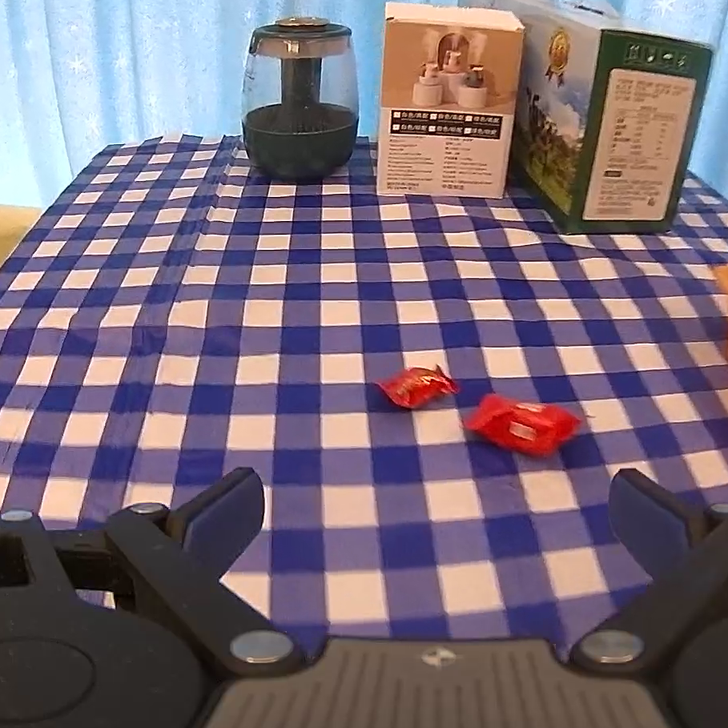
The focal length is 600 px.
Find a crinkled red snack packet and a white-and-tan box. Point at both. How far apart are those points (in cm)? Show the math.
Crinkled red snack packet: pixel (531, 429), depth ≈ 33.4 cm
White-and-tan box: pixel (451, 64), depth ≈ 52.7 cm
Difference across the image ≈ 31.0 cm
Depth difference = 52.7 − 33.4 = 19.3 cm
Straight-line distance = √(difference across the image² + depth difference²) = √(31.0² + 19.3²) = 36.5 cm
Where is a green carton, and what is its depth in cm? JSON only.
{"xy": [611, 96], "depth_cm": 48.2}
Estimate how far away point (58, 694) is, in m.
0.04
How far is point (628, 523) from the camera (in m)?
0.12
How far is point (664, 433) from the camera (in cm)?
37.0
